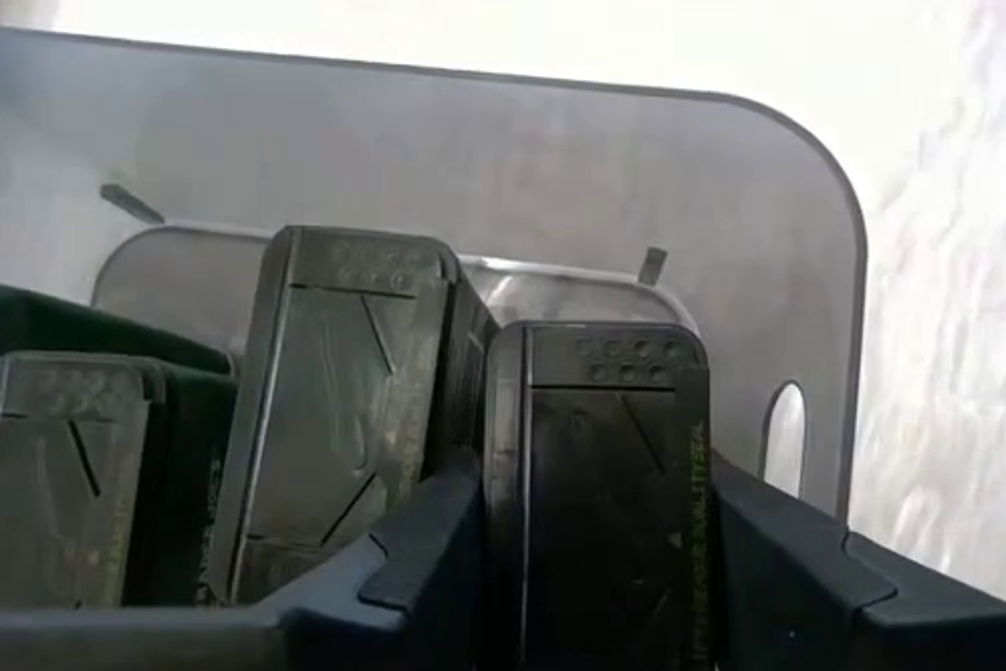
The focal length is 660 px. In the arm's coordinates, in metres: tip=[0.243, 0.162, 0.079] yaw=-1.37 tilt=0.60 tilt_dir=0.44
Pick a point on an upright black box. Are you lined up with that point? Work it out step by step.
Upright black box: pixel (595, 526)
Going straight down, the gripper lands at: (580, 483)
Offset right in the image: about 0.004 m
Offset up in the image: about -0.007 m
Image right, in the arm's axes = (cos(yaw), sin(yaw)) = (cos(-1.37), sin(-1.37)) = (0.199, -0.980)
Image up, in the arm's axes = (-sin(yaw), cos(yaw)) = (0.980, 0.199)
Move = offset right * image right + offset up * image up = 0.004 * (0.199, -0.980) + (-0.007) * (0.980, 0.199) = (-0.006, -0.005) m
Goal = tip + move = (0.243, 0.162) + (-0.006, -0.005) = (0.237, 0.157) m
Length of the move = sqrt((-0.006)^2 + (-0.005)^2) = 0.008 m
Lined up (within 0.02 m)? 0.008 < 0.02, so yes
